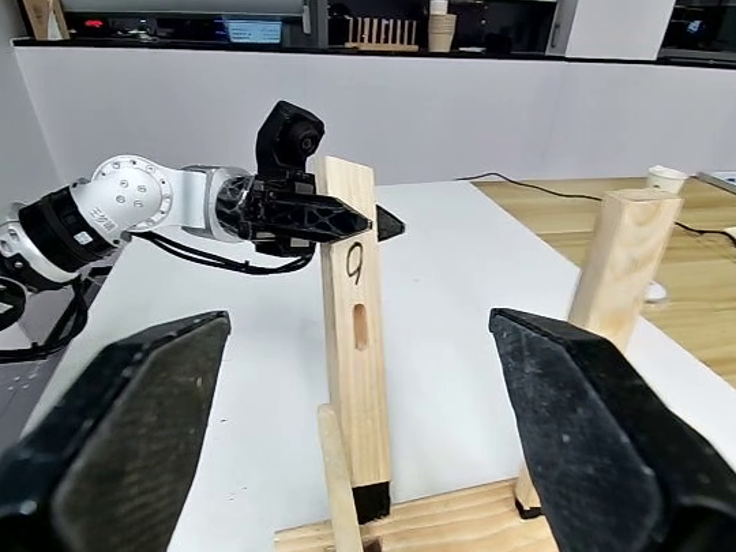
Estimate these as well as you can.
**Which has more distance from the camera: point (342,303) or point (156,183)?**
point (156,183)

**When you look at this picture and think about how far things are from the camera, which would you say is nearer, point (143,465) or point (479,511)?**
point (143,465)

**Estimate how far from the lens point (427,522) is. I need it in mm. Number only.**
296

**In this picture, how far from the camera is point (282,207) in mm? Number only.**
271

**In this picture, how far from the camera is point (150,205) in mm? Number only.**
319

